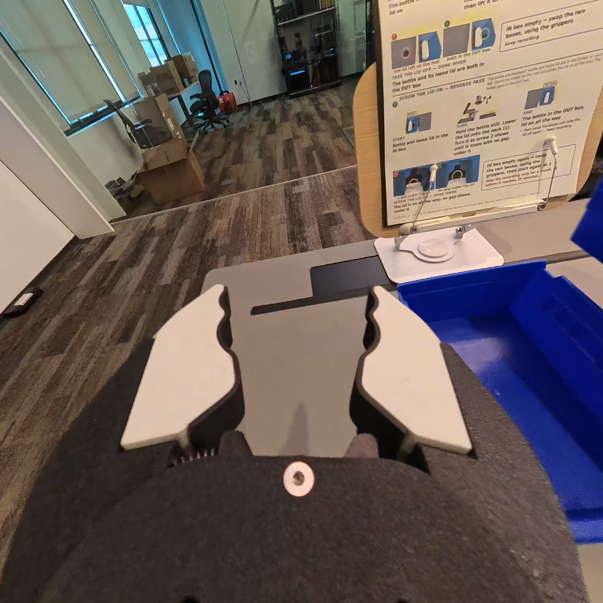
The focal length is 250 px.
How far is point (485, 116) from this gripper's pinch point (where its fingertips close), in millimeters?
411

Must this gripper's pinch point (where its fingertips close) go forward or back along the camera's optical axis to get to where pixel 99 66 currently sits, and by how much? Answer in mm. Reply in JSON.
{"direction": "forward", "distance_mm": 3523}

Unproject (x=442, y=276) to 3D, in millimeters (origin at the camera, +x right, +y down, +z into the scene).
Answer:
(211, -37, 380)

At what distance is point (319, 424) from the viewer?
1.218ft

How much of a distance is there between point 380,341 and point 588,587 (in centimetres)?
37.8

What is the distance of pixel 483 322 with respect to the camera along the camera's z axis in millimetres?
430

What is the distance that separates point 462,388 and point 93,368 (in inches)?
76.67

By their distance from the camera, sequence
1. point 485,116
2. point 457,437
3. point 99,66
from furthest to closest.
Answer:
point 99,66, point 485,116, point 457,437

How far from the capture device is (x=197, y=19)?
498.2 cm

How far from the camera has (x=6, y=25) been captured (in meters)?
2.510

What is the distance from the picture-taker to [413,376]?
7.7 cm

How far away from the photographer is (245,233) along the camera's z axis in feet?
7.108

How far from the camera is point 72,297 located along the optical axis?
2.037 metres

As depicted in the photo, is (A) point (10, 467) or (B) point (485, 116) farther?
(A) point (10, 467)

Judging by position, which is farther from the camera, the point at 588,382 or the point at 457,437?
the point at 588,382

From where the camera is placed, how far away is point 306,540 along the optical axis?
4.2cm

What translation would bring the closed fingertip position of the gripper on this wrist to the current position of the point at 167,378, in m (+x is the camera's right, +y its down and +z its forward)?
(-0.038, 0.030, -0.070)

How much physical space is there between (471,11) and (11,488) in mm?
2068

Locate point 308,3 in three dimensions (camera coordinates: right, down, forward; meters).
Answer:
(0.129, -5.415, 4.604)

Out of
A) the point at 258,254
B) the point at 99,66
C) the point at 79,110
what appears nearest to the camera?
the point at 258,254

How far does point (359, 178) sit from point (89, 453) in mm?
425

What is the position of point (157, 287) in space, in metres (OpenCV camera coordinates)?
(-1.078, -0.105, 1.898)

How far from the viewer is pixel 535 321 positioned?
0.388 metres

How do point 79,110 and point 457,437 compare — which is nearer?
point 457,437

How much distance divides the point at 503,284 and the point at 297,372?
0.355m

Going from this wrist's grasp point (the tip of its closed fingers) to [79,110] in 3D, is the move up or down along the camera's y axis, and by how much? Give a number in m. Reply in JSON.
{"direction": "up", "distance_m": 2.402}

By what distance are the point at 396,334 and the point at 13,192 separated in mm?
3489
